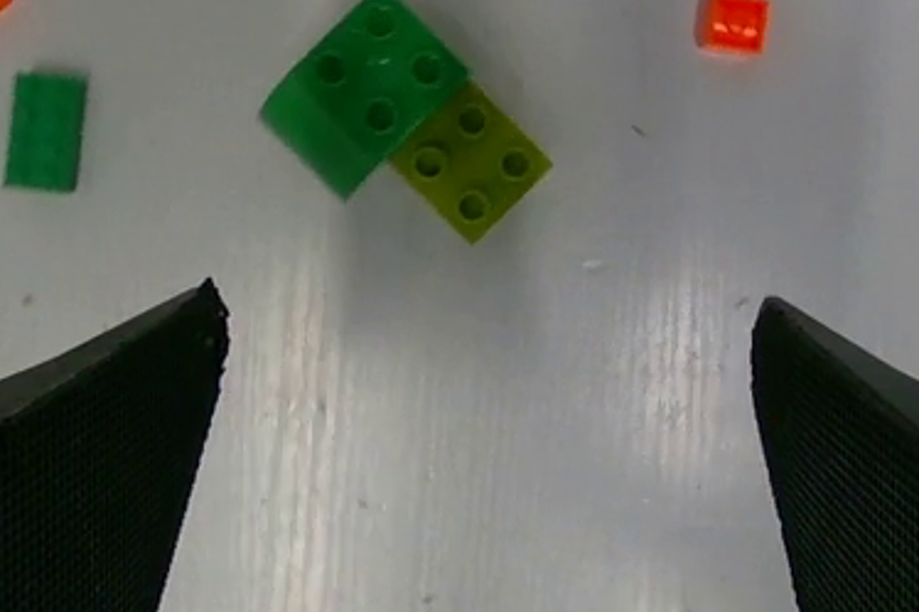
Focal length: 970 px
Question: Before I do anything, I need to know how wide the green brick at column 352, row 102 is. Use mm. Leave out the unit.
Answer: 31

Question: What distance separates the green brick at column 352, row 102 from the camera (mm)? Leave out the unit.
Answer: 235

